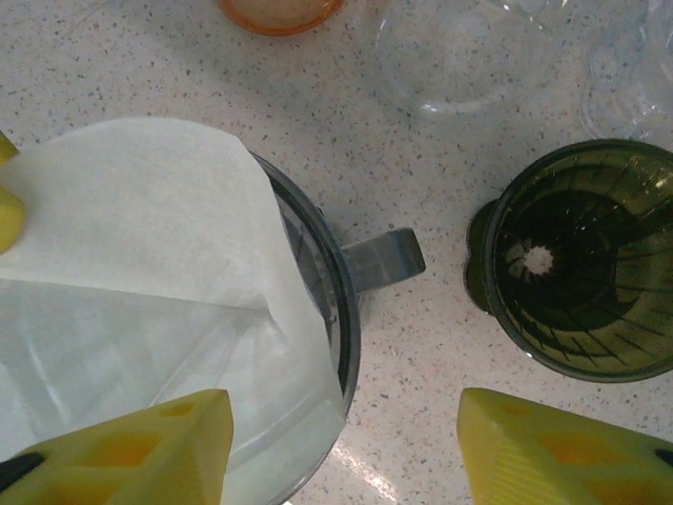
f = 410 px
point x=545, y=256 depth estimate	25.7 cm.
farther object (point x=221, y=27 | point x=597, y=173)	Point x=221, y=27.
point x=495, y=310 depth	18.1 cm.
